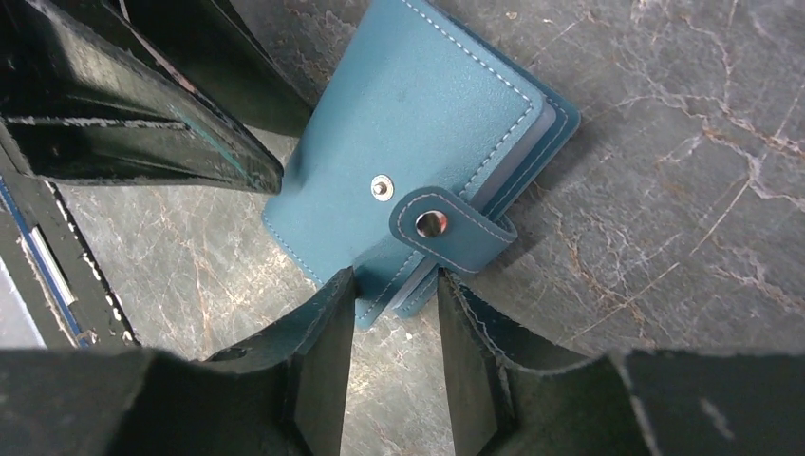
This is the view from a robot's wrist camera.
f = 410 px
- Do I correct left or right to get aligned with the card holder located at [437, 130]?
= right
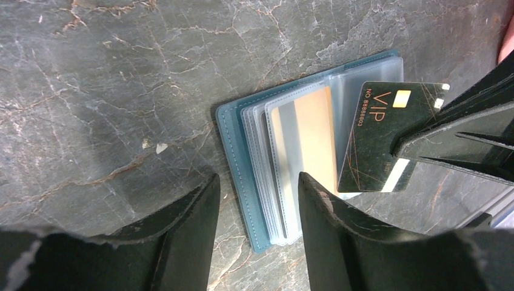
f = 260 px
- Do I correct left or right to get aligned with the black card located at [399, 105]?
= right
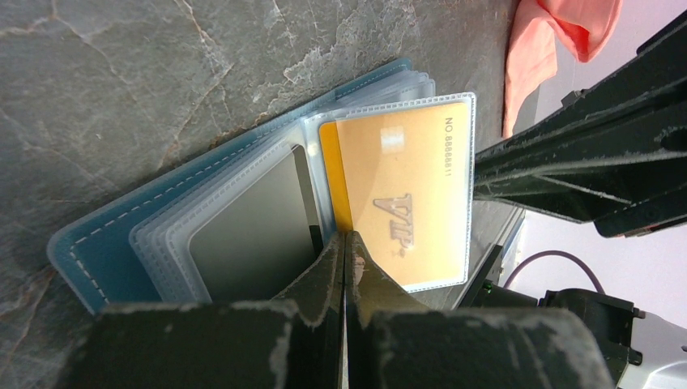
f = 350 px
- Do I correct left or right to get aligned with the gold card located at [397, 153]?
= right
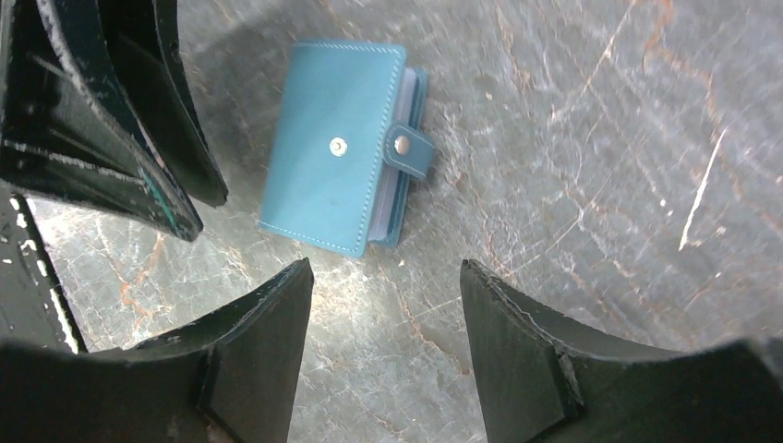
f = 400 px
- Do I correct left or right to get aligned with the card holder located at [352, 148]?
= left
